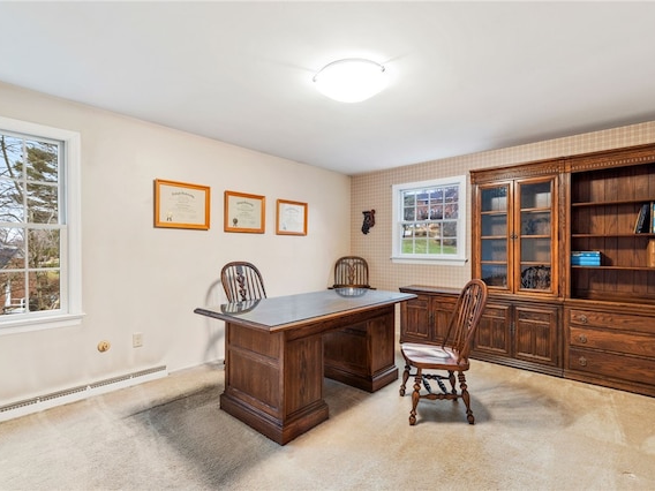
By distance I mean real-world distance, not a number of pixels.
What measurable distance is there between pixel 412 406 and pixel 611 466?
113 centimetres

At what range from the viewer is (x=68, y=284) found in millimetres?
2788

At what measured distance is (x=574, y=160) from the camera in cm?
315

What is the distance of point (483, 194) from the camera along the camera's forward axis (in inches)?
149

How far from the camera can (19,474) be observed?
184 cm

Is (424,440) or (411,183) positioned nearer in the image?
(424,440)

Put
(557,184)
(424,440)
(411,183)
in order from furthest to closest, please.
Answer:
(411,183)
(557,184)
(424,440)

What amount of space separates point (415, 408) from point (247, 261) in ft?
8.08

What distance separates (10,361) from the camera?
97.9 inches

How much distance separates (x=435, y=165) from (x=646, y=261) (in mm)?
2374

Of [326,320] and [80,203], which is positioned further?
[80,203]

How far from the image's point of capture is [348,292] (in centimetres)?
341

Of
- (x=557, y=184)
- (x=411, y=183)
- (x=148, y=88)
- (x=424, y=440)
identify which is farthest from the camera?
(x=411, y=183)

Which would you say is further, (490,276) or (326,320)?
(490,276)

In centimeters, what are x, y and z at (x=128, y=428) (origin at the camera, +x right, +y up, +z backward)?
(-132, -121, -229)

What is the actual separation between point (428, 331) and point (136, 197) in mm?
3396

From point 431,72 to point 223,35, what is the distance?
130 centimetres

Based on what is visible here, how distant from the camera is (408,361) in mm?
2471

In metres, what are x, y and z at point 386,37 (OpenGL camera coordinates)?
(0.33, 1.14, -1.86)

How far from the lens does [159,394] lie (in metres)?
2.80

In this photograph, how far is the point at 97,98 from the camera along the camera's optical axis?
268 cm

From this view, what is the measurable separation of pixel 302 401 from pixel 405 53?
2.26 m

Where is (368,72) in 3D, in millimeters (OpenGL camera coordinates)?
(253, 1068, -2095)
